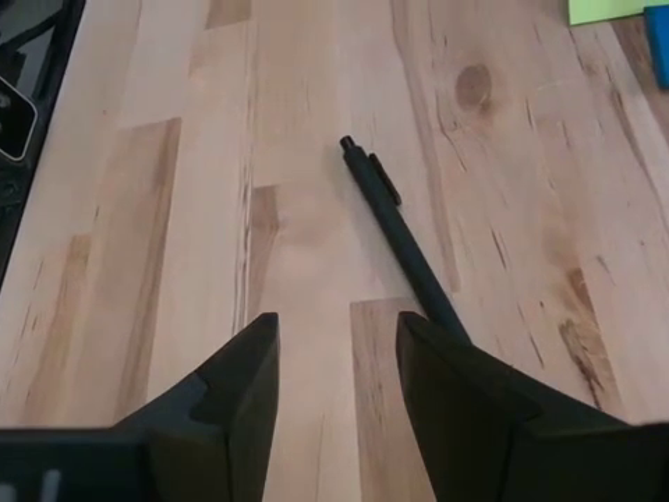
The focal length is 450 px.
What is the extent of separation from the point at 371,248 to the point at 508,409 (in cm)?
13.4

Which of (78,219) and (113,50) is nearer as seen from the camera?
(78,219)

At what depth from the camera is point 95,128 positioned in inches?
10.22

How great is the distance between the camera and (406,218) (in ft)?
0.65

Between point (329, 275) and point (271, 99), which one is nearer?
point (329, 275)

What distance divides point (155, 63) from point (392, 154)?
0.17 meters

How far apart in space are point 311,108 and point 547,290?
14.1 cm

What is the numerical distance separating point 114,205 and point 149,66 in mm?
101

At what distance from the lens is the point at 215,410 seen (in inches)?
2.37

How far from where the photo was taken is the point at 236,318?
192 millimetres

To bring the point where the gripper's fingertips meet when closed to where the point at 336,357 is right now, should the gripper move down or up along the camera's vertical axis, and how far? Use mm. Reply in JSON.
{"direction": "down", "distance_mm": 23}

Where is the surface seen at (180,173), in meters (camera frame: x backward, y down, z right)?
(-0.232, -0.041, -0.081)

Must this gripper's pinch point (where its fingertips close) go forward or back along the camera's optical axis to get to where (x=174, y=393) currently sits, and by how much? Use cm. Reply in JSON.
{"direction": "back", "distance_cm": 4.5}

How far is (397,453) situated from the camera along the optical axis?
159 millimetres

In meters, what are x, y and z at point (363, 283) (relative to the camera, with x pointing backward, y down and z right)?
(-0.189, 0.013, 0.011)

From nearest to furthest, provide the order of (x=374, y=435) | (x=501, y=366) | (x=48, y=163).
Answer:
(x=501, y=366) → (x=374, y=435) → (x=48, y=163)

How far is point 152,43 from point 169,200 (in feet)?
0.41

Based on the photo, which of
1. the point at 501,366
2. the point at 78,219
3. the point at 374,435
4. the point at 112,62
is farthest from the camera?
the point at 112,62

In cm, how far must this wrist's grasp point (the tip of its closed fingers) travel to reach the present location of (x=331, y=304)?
7.8

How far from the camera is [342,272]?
7.58 inches

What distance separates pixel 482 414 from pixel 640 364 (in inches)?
4.83

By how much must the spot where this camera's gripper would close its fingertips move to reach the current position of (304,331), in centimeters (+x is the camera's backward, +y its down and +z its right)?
(-7.5, 1.3, -1.4)

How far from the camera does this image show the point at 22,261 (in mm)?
226

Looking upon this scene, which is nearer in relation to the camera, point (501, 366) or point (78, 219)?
point (501, 366)

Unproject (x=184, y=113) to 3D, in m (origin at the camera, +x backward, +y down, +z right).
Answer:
(-0.251, -0.078, -0.085)

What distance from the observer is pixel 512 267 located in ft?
0.59

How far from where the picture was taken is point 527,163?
7.82 inches
